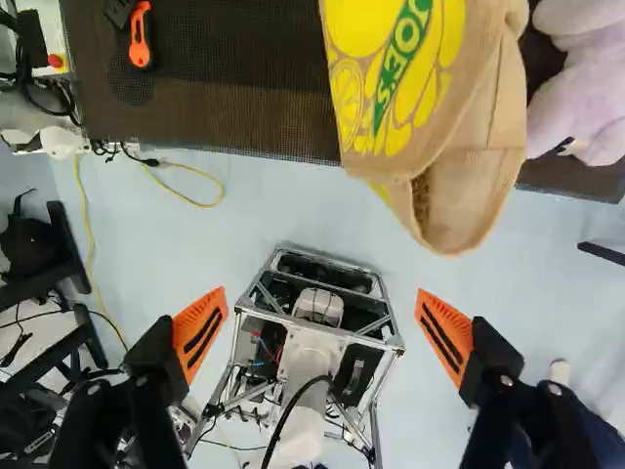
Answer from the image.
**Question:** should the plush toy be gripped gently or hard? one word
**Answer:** gently

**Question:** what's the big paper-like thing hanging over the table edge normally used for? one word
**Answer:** carrying

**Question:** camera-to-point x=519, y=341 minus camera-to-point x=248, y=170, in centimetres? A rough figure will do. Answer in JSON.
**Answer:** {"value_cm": 22}

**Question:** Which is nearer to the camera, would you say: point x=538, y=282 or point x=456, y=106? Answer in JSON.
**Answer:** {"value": "point x=456, y=106"}

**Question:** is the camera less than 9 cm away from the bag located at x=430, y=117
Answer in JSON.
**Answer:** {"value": false}

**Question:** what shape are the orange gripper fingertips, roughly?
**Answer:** tapered wedges

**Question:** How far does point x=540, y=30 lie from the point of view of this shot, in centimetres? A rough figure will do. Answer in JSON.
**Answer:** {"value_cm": 31}

